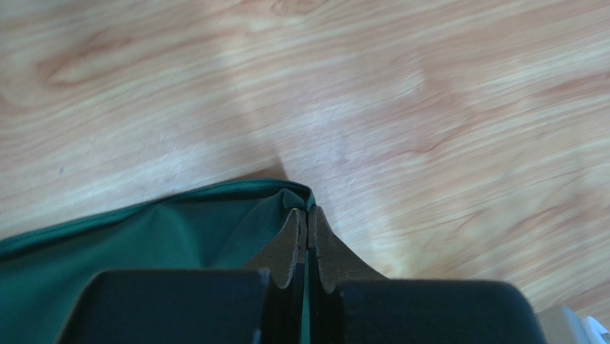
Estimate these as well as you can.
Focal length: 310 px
I'd like the distance from the camera to the spot at (x=490, y=182). Report lengths in millimetres. Leave out the unit.
226
I need to know: is the spot at (x=324, y=60) over 100 millimeters from the camera? (Y/N)
Y
what is distance of the spot at (x=155, y=16) to the camera
Report lengths in millimetres. Leave out the unit.
165
